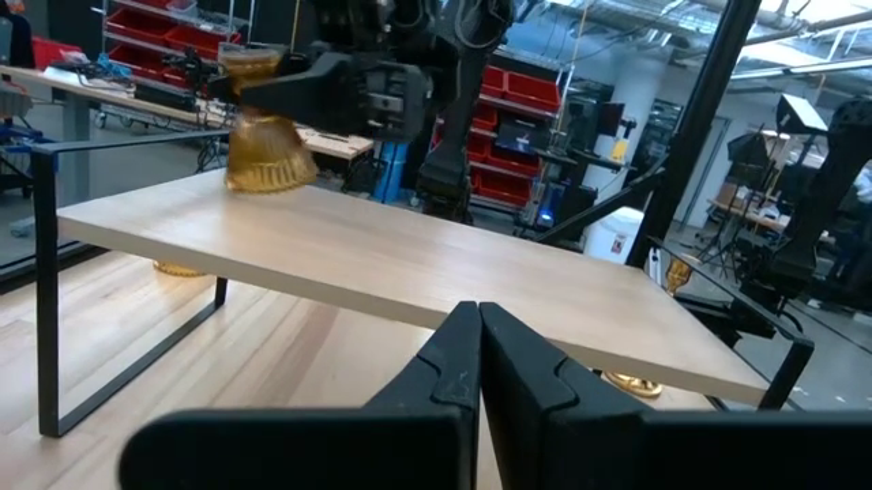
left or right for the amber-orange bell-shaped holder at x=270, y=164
left
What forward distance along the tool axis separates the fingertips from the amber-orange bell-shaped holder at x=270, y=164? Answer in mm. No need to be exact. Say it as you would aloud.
two hundred fifty-seven millimetres
